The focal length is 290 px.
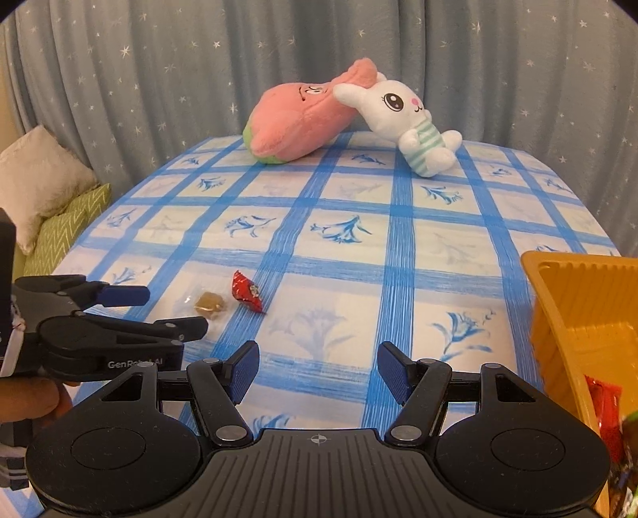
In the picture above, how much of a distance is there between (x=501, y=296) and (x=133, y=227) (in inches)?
17.99

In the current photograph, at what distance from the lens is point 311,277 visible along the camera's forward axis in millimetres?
268

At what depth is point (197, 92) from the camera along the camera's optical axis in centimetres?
61.7

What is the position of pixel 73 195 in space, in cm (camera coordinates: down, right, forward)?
(-29.0, -87.0, 77.8)

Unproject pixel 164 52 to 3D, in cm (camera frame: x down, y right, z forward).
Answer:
(-58.4, -39.9, 53.8)

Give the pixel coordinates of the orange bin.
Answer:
(577, 302)

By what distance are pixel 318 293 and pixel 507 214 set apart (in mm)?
267

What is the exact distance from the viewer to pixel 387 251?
28.6cm

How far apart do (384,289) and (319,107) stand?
0.297 m

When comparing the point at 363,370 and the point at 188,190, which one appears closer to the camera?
the point at 363,370

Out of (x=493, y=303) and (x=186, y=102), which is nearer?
(x=493, y=303)

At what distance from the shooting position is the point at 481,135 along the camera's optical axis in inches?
20.37

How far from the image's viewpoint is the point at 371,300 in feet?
0.801

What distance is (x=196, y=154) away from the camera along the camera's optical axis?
569 millimetres

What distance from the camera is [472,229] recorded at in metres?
0.300

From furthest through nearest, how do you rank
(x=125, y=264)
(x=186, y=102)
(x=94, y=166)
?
(x=94, y=166) → (x=186, y=102) → (x=125, y=264)

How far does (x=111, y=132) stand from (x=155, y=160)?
0.835 ft

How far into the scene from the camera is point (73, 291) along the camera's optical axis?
17.1 cm
